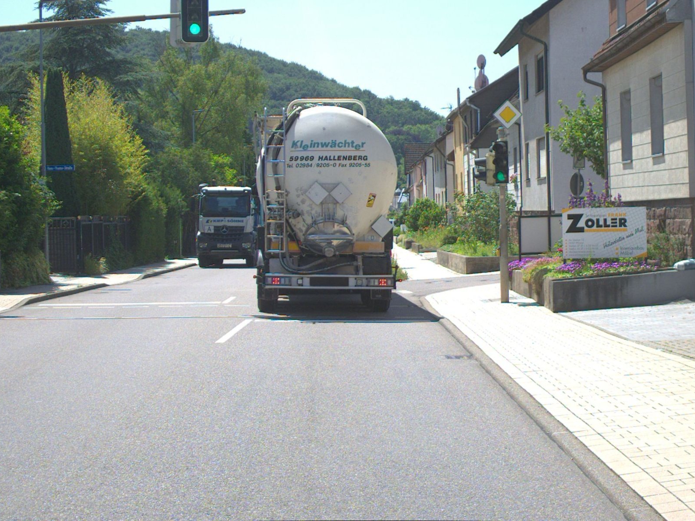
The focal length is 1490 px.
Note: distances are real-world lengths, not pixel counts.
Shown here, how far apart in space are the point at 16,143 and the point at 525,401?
25358mm

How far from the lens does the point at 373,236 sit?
26.3 meters

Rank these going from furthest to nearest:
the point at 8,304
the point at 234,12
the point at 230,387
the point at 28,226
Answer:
the point at 28,226, the point at 8,304, the point at 234,12, the point at 230,387

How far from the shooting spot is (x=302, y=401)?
13243 millimetres

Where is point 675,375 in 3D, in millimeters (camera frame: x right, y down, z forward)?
(3137, 1089, 14192)

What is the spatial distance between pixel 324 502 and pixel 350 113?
1806cm

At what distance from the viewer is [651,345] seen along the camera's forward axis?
18.1 metres

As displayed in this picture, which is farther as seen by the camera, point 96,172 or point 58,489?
point 96,172

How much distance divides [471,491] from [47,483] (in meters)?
2.52

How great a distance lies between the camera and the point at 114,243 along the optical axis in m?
53.0

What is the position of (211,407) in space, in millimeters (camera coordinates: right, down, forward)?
(-1166, 1254, 12738)

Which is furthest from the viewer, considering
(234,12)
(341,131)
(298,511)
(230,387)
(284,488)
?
(234,12)

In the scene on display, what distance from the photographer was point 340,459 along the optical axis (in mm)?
9884

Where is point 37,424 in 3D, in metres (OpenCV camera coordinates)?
(-2.43, 1.28, 11.69)

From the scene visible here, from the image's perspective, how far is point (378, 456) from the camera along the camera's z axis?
33.4ft

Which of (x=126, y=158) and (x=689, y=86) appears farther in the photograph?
(x=126, y=158)

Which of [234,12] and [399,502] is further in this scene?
[234,12]

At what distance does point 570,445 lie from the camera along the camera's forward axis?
408 inches

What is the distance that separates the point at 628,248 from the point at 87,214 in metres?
28.1

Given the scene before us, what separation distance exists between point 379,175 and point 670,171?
21.5 ft

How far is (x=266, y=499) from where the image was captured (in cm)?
842

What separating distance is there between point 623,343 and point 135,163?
39299 millimetres

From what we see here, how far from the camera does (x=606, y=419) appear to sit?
11.5 metres
